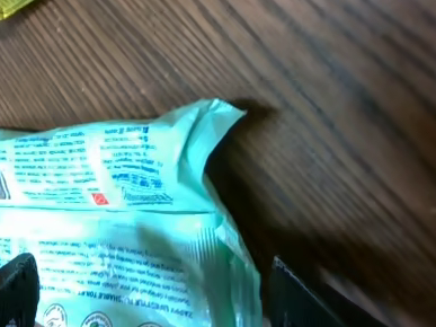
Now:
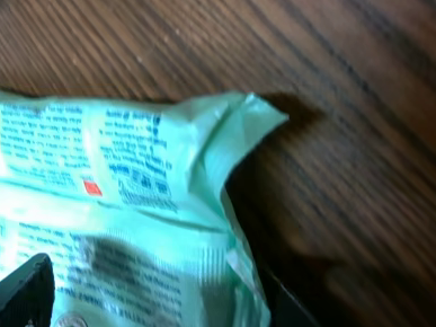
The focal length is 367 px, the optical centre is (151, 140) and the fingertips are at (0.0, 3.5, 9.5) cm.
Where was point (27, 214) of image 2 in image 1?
[44, 232]
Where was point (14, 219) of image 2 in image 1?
[33, 239]
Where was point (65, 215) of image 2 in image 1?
[78, 227]
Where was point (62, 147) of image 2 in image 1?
[70, 166]
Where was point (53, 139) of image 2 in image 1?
[62, 161]
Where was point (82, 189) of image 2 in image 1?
[91, 201]
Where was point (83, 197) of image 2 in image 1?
[93, 208]
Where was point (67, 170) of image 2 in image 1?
[76, 186]
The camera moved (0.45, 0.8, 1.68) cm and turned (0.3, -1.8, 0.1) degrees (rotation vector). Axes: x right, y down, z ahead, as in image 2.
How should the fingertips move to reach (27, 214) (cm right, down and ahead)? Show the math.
Same point in image 1: (44, 232)
Lens distortion: small
Without the rotation = (44, 232) rotated by (-0.3, 1.8, -0.1) degrees = (56, 233)
Shift in x = 56 − 27 = 29 px
Pixels from centre = 56 − 151 = -95 px
Depth = (focal length × move right − pixels from centre × move ahead) / shift = (367 × 0.45 − (-95) × 1.68) / 29 = (165.15 − (-159.6)) / 29 = 324.75 / 29 = 11.2 cm
Right of the camera = (x − centre x) × depth / focal length = (27 − 151) × 11.2 / 367 = -3.8 cm
Down from the camera = (y − centre y) × depth / focal length = (214 − 140) × 11.2 / 367 = 2.3 cm
From the fingertips = (right, down, depth) − fingertips = (-3.8, 2.3, 11.2) − (0.0, 3.5, 9.5) = (-3.8, -1.2, 1.7) cm
Between the fingers? no
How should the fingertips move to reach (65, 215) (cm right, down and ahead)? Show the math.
Same point in image 1: (78, 227)
Lens distortion: small
Without the rotation = (78, 227) rotated by (-0.3, 1.8, -0.1) degrees = (90, 229)
Shift in x = 90 − 65 = 25 px
Pixels from centre = 90 − 151 = -61 px
Depth = (focal length × move right − pixels from centre × move ahead) / shift = (367 × 0.45 − (-61) × 1.68) / 25 = (165.15 − (-102.48)) / 25 = 267.63 / 25 = 10.7 cm
Right of the camera = (x − centre x) × depth / focal length = (65 − 151) × 10.7 / 367 = -2.5 cm
Down from the camera = (y − centre y) × depth / focal length = (215 − 140) × 10.7 / 367 = 2.2 cm
From the fingertips = (right, down, depth) − fingertips = (-2.5, 2.2, 10.7) − (0.0, 3.5, 9.5) = (-2.5, -1.3, 1.2) cm
Between the fingers? no
